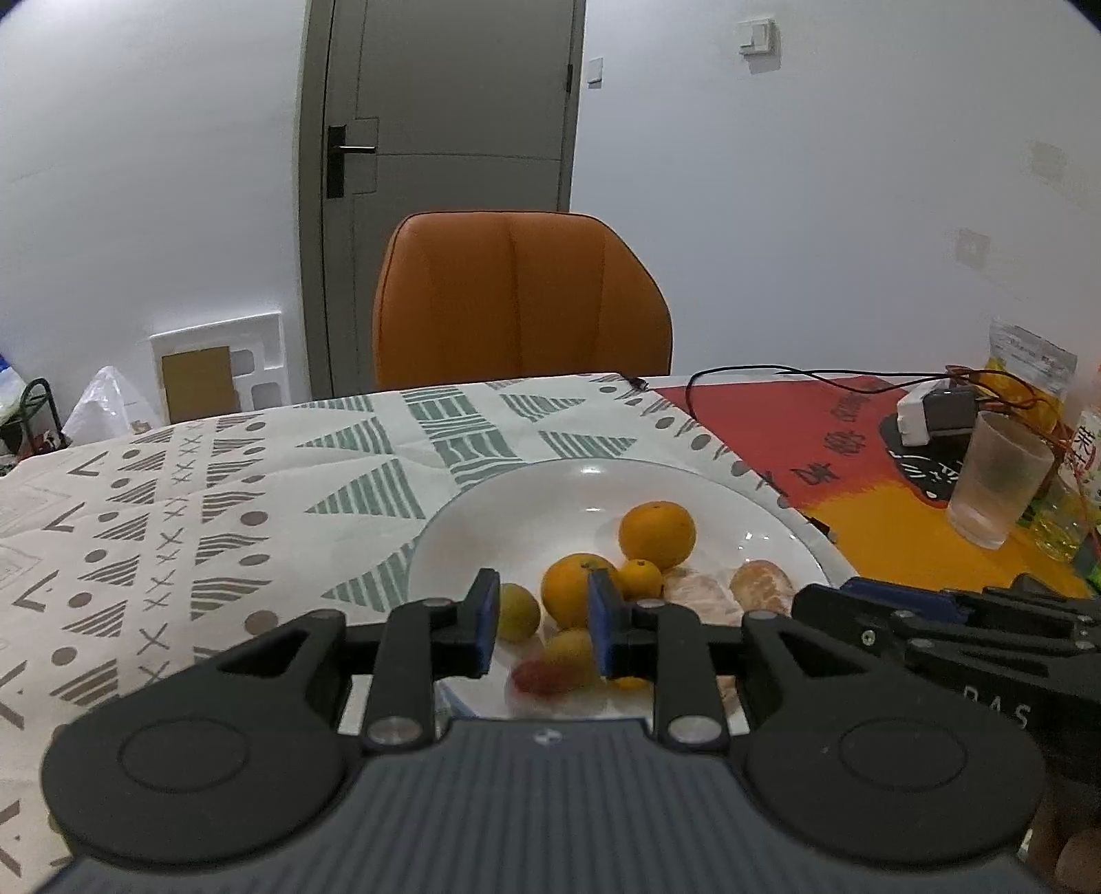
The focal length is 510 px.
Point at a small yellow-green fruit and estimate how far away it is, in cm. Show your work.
Location: (517, 611)
Edge pixels: (517, 646), (522, 586)
Size in pixels = √((522 − 517)² + (646 − 586)²) = 60 px
Physical size ≈ 2.8 cm
Distance from the camera = focal length × physical size / size in pixels = 510 × 2.8 / 60 = 23.8 cm
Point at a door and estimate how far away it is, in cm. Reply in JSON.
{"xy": [448, 185], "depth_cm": 143.1}
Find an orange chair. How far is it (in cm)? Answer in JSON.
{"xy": [522, 295], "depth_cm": 76.1}
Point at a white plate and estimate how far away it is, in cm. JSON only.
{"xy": [481, 509], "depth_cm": 27.3}
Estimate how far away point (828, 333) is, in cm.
82.8
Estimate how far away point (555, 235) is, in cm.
76.2
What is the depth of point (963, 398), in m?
0.43
